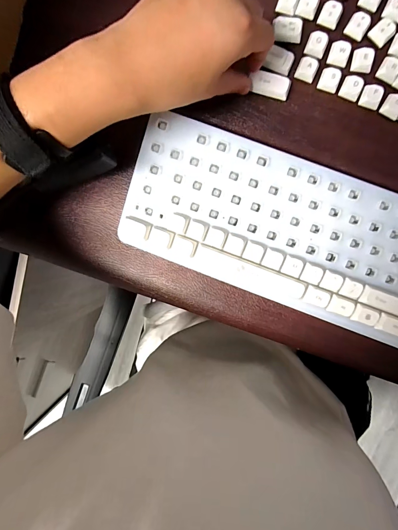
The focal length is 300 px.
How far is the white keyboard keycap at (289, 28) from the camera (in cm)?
26.1
